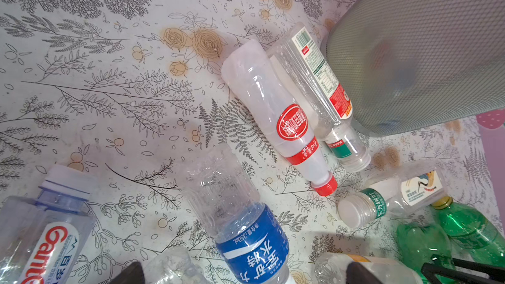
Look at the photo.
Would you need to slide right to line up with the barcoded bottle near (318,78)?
yes
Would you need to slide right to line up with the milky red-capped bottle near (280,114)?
yes
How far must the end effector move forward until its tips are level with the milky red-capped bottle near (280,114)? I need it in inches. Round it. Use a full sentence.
The approach-axis offset between the TCP and the milky red-capped bottle near (280,114) is 7 inches.
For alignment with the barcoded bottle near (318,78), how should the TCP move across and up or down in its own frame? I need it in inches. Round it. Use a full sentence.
In the tool frame, pointing the fingers straight at the barcoded bottle near (318,78) calls for a shift of 4 inches right and 2 inches up.
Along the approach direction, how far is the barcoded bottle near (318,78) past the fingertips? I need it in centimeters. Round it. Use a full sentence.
The approach depth from the fingertips to the barcoded bottle near (318,78) is about 20 centimeters.
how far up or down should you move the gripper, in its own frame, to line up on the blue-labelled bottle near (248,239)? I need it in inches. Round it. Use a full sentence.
The gripper's vertical error to the blue-labelled bottle near (248,239), expressed in its own frame, is 2 inches down.
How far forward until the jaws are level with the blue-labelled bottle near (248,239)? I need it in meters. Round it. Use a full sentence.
The axial distance from the jaws to the blue-labelled bottle near (248,239) is 0.07 meters.
